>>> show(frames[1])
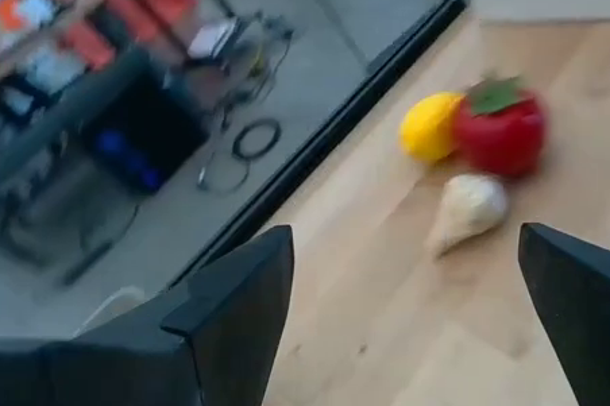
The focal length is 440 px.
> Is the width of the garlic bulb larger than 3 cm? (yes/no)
Yes
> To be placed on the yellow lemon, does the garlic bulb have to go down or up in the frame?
Up
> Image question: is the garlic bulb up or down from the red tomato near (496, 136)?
Down
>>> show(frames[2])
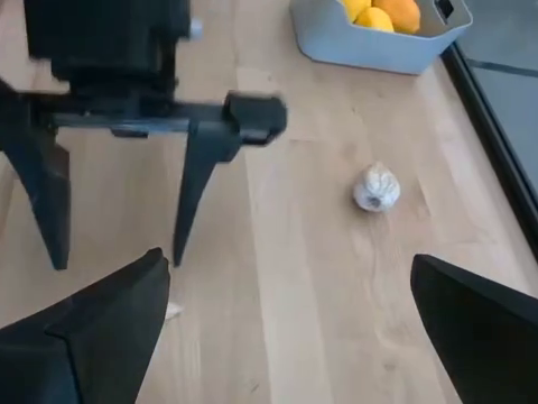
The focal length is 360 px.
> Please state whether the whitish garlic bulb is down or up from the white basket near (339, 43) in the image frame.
Down
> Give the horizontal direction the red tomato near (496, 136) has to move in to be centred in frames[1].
Left
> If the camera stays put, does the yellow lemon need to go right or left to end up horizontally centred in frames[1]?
Left
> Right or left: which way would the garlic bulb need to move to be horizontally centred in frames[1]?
Left
